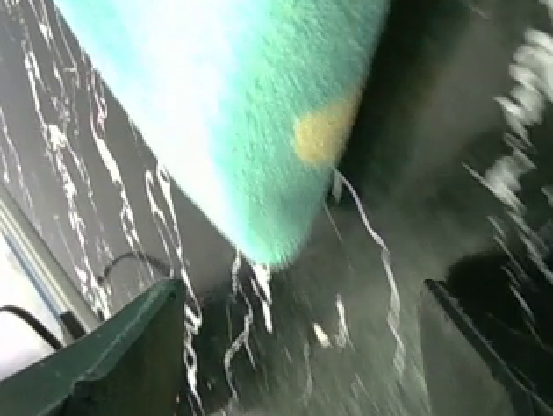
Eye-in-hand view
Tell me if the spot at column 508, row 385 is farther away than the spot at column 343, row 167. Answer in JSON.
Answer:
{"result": false}
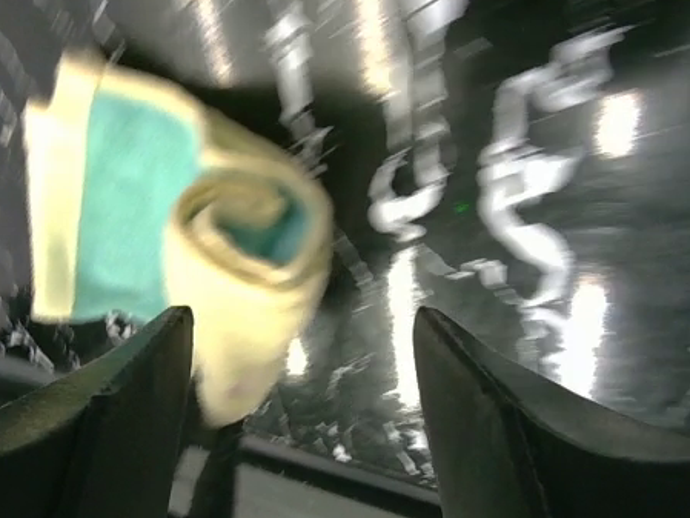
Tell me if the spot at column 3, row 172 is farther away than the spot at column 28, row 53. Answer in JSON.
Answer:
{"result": true}
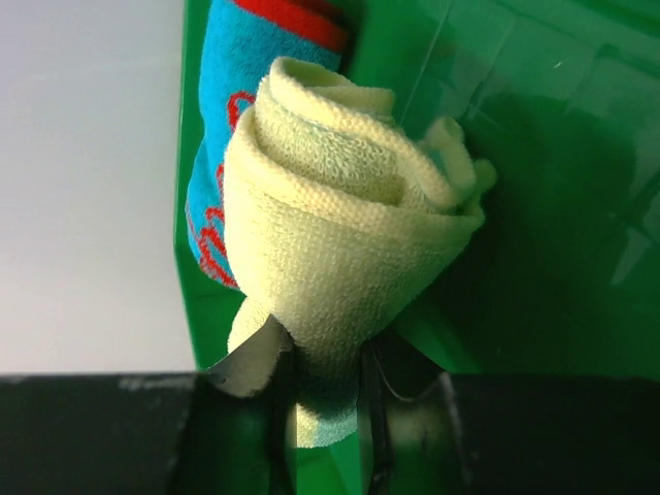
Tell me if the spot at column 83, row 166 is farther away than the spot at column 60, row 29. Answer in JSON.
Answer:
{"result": true}
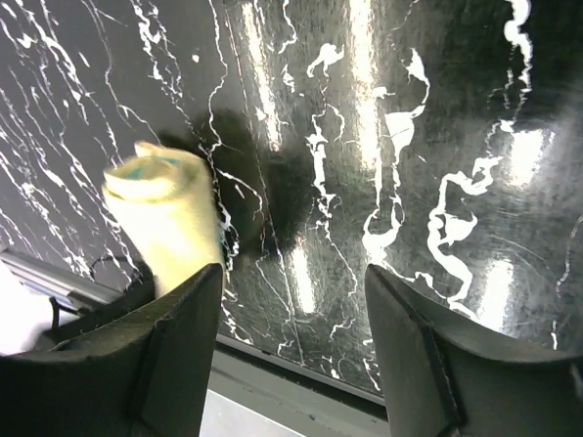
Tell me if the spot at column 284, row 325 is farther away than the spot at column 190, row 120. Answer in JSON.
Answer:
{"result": true}
